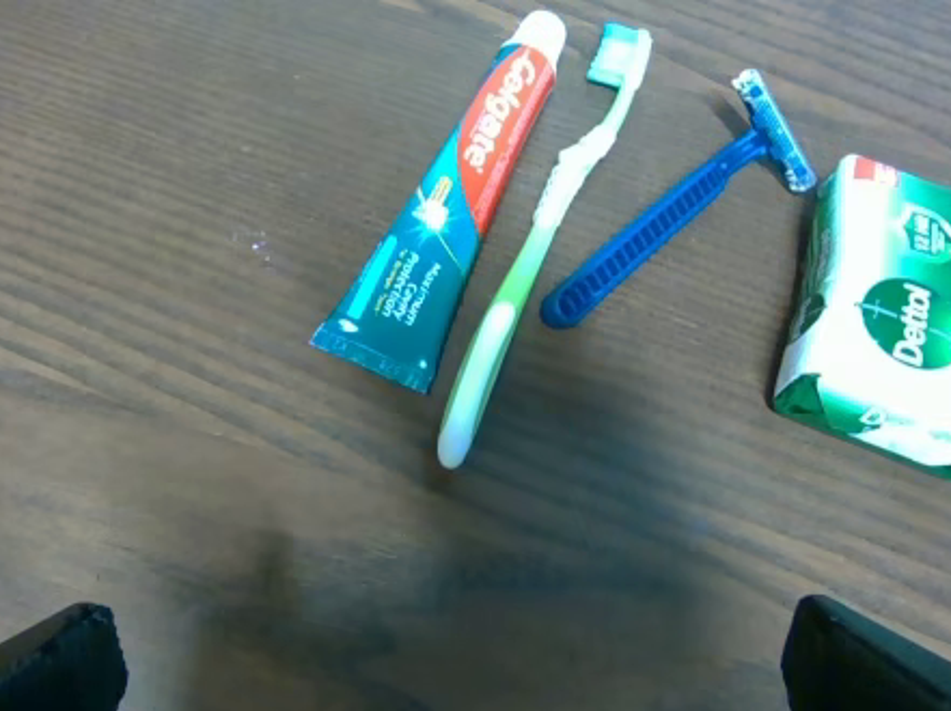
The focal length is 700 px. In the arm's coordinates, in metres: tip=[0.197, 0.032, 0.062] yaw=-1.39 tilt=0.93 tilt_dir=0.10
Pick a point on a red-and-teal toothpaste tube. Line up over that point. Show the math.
Red-and-teal toothpaste tube: pixel (384, 330)
Going straight down, the gripper lands at: (397, 680)
Offset right in the picture ≈ -0.006 m
Offset up in the picture ≈ 0.088 m
Picture right, in the arm's axes = (cos(yaw), sin(yaw)) = (cos(-1.39), sin(-1.39)) = (0.180, -0.984)
Picture up, in the arm's axes = (-sin(yaw), cos(yaw)) = (0.984, 0.180)
Move = offset right × picture right + offset up × picture up = -0.006 × (0.180, -0.984) + 0.088 × (0.984, 0.180) = (0.086, 0.022) m
Goal = tip + move = (0.197, 0.032) + (0.086, 0.022) = (0.283, 0.054) m
Distance to move = √(0.086² + 0.022²) = 0.089 m
Lined up to begin with (within 0.02 m)? 0.089 ≥ 0.02, so no
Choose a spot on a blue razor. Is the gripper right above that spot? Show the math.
Blue razor: pixel (768, 141)
Going straight down, the gripper lands at: (397, 680)
Offset right in the picture ≈ 0.119 m
Offset up in the picture ≈ 0.167 m
Picture right, in the arm's axes = (cos(yaw), sin(yaw)) = (cos(-1.39), sin(-1.39)) = (0.180, -0.984)
Picture up, in the arm's axes = (-sin(yaw), cos(yaw)) = (0.984, 0.180)
Move = offset right × picture right + offset up × picture up = 0.119 × (0.180, -0.984) + 0.167 × (0.984, 0.180) = (0.186, -0.087) m
Goal = tip + move = (0.197, 0.032) + (0.186, -0.087) = (0.383, -0.055) m
Distance to move = √(0.186² + (-0.087)²) = 0.205 m
Lined up (within 0.02 m)? 0.205 ≥ 0.02, so no
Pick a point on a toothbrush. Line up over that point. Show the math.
Toothbrush: pixel (626, 46)
Going straight down, the gripper lands at: (397, 680)
Offset right in the picture ≈ 0.077 m
Offset up in the picture ≈ 0.214 m
Picture right, in the arm's axes = (cos(yaw), sin(yaw)) = (cos(-1.39), sin(-1.39)) = (0.180, -0.984)
Picture up, in the arm's axes = (-sin(yaw), cos(yaw)) = (0.984, 0.180)
Move = offset right × picture right + offset up × picture up = 0.077 × (0.180, -0.984) + 0.214 × (0.984, 0.180) = (0.224, -0.037) m
Goal = tip + move = (0.197, 0.032) + (0.224, -0.037) = (0.421, -0.005) m
Distance to move = √(0.224² + (-0.037)²) = 0.227 m
Lined up to begin with (within 0.02 m)? 0.227 ≥ 0.02, so no
